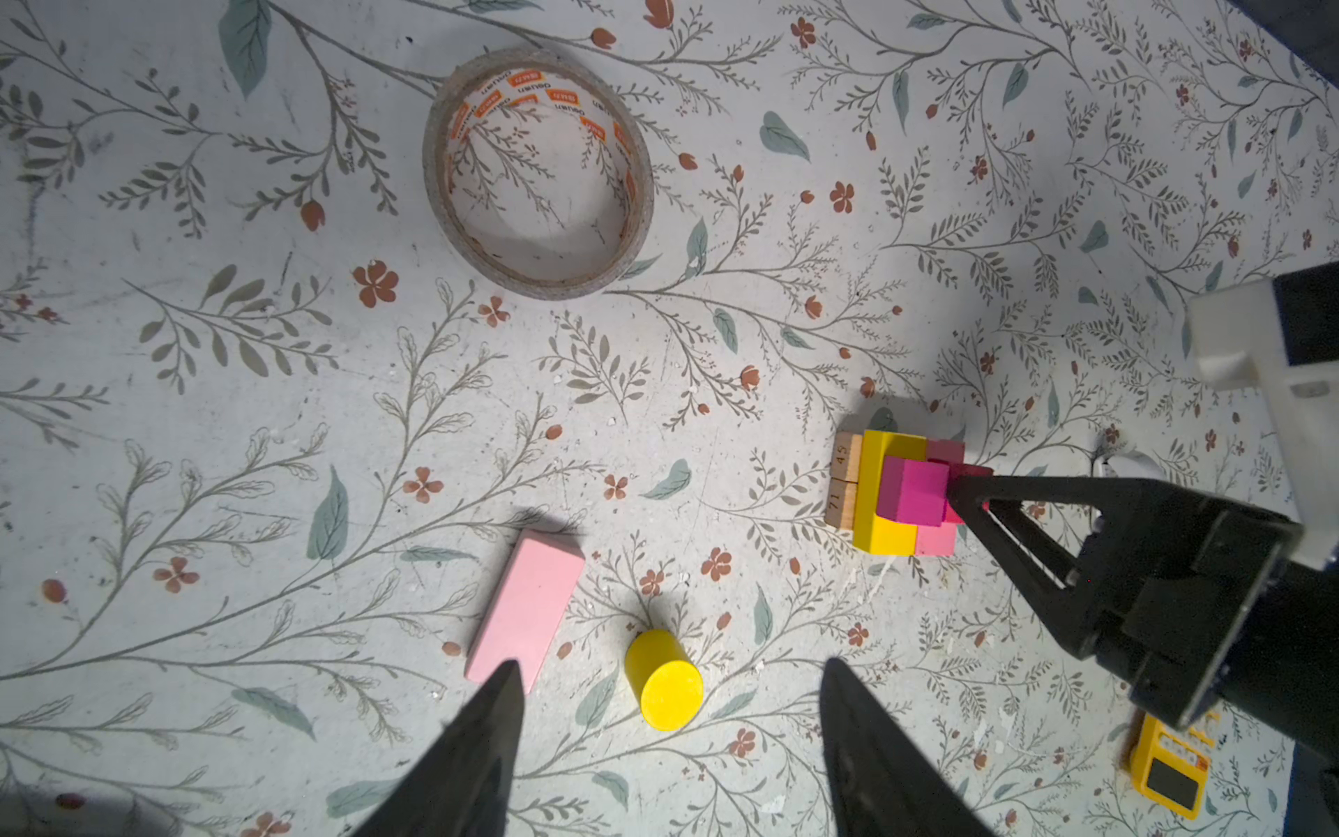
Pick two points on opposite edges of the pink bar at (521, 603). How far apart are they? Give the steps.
True span ≈ 3.2 cm
Edges: (493, 591), (561, 621)
Span in pixels = √((561 − 493)² + (621 − 591)²) = 74 px
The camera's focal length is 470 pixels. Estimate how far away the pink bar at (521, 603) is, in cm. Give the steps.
Distance from the camera = focal length × true span / span in pixels = 470 × 3.2 / 74 = 20.3 cm
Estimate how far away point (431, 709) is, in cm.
20.6
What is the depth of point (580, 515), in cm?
22.4
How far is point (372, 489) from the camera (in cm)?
19.5
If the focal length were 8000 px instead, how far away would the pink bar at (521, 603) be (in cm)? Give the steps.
Distance from the camera = focal length × true span / span in pixels = 8000 × 3.2 / 74 = 345.9 cm
